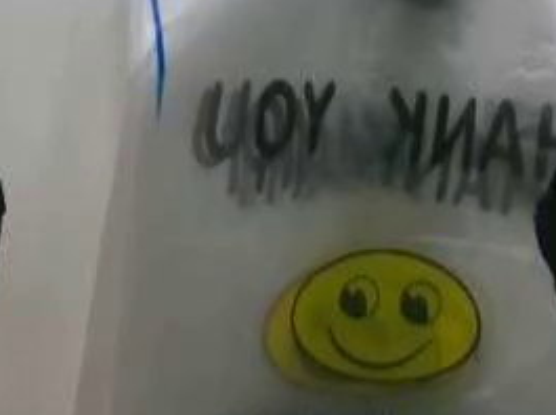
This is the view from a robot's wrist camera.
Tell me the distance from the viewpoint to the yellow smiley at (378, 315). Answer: about 15.4 in
